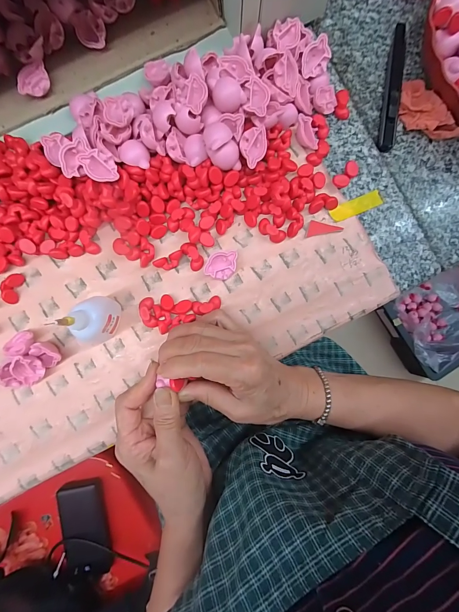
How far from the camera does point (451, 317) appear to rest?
107.1 centimetres

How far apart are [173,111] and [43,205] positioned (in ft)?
0.519

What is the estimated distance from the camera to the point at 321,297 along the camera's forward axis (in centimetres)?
32.7

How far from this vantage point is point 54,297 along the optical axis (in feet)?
1.047

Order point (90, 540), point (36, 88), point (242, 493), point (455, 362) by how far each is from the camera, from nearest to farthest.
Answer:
point (242, 493), point (36, 88), point (90, 540), point (455, 362)

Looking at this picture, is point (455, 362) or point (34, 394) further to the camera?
point (455, 362)

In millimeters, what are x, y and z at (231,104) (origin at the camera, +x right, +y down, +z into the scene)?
(2, -194, 291)

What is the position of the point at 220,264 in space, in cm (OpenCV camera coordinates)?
(-1.0, -4.3, 31.4)

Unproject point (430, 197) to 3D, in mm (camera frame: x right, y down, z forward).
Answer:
(230, -125, 347)

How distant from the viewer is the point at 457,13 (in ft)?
1.023

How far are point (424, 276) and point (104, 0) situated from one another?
0.442 m

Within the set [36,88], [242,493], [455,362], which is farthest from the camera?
[455,362]

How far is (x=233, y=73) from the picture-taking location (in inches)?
11.94

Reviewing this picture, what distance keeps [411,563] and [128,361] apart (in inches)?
10.61

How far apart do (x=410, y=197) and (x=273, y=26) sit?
0.773 ft

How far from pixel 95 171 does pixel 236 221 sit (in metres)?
0.145

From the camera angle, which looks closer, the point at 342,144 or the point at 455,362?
the point at 342,144

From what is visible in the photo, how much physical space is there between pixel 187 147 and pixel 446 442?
382 millimetres

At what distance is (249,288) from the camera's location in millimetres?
323

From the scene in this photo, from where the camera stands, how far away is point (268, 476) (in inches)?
9.92

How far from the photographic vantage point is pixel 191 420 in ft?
1.289

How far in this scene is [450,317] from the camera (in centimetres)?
107.1
